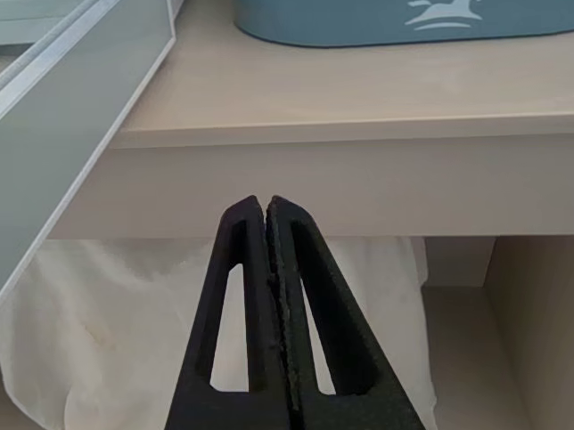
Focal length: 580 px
(1) Does pixel (x=245, y=51) fall at a range of less than 30 centimeters from the camera? Return JSON.
Solution: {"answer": false}
(2) What distance separates pixel (x=520, y=401) from the camera? I need it in cm. Return JSON.
Solution: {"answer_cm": 78.5}
(3) Tell me the distance from the viewpoint to pixel (x=148, y=27). I need it in cm. Return JSON.
Solution: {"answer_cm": 42.0}
(4) What's the camera depth reading for pixel (x=193, y=19)? I need it in cm. Return JSON.
Solution: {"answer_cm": 55.1}
(5) How far is pixel (x=254, y=16) from where the picture was taken? I need it in cm. Return JSON.
Solution: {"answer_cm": 49.8}
(6) distance from camera to pixel (x=332, y=14)? I need it in cm. Return JSON.
Solution: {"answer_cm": 46.9}
(7) Taking 60 centimeters as the threshold, is pixel (x=94, y=186) beyond it from the camera? Return JSON.
Solution: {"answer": false}
